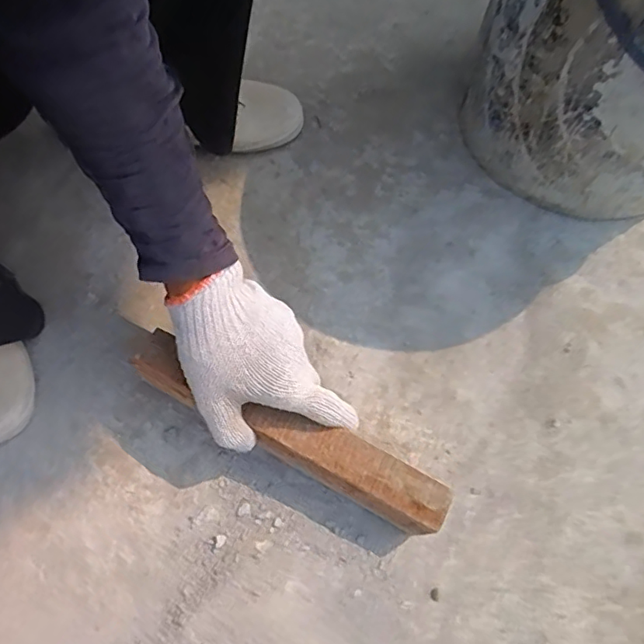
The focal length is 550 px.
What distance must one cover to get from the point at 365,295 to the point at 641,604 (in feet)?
1.071

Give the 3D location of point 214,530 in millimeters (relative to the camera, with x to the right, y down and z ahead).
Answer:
(-89, 169, 457)

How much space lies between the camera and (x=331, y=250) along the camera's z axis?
0.560m

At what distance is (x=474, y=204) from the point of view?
589 mm

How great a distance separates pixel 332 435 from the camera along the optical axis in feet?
1.404

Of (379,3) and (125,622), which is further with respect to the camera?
(379,3)

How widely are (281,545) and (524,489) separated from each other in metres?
0.209

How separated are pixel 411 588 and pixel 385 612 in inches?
1.06

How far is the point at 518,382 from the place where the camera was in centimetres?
52.2

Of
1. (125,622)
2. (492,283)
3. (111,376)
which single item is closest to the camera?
(125,622)

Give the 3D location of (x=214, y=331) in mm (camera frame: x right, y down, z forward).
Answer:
(-74, 6, 373)

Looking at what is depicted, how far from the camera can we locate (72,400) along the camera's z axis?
1.600 ft

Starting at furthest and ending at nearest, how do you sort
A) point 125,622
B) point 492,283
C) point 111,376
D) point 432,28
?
point 432,28 > point 492,283 > point 111,376 > point 125,622

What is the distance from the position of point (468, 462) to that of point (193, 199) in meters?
0.322

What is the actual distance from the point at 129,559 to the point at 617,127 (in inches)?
20.90

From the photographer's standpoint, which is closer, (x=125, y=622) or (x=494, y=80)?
(x=125, y=622)

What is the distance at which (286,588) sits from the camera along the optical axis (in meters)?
0.448

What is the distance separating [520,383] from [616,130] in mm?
229

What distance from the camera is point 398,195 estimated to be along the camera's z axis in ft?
1.929

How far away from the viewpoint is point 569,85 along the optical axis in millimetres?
455

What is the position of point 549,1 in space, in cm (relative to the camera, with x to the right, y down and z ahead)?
(17.3, -24.6, 42.3)

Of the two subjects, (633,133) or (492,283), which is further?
(492,283)

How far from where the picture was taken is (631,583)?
1.536 feet
